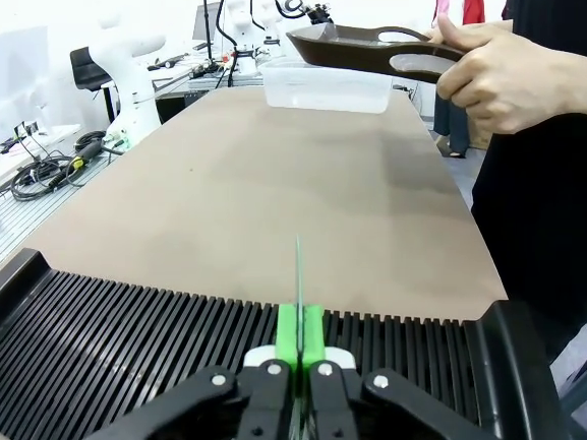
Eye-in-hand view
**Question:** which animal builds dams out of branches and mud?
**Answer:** The beaver

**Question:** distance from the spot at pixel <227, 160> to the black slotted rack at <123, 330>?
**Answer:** 384 mm

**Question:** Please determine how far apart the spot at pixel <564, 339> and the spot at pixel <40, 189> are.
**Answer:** 1269 mm

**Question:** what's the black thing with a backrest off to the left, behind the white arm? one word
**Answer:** Chair

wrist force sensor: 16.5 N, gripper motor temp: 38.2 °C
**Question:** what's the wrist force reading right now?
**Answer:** The wrist force sensor reads 16.5 N.

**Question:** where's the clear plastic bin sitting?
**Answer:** It's on the far end of the tan-topped table.

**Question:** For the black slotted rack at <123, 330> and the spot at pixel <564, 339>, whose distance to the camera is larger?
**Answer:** the spot at pixel <564, 339>

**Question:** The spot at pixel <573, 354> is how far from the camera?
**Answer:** 1100 mm

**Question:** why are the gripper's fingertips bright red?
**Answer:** They're bright green, not red.

